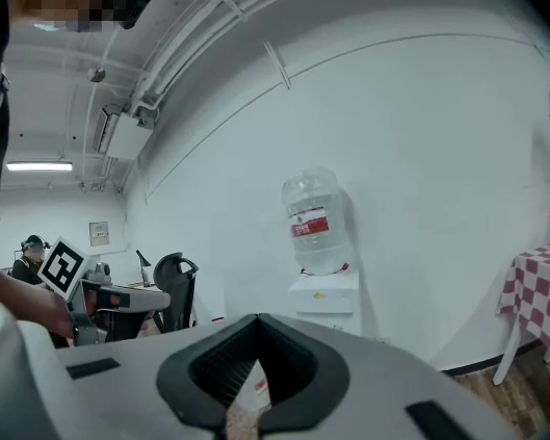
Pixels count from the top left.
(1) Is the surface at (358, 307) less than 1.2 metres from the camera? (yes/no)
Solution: Yes
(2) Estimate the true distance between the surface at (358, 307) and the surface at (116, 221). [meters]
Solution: Approx. 4.02 metres
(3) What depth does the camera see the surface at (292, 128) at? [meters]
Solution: Approx. 0.89 metres
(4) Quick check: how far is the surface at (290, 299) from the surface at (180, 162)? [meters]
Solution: Approx. 1.63 metres
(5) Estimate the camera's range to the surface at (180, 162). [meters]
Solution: Approx. 1.44 metres
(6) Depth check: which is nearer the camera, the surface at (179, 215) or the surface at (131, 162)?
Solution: The surface at (179, 215)
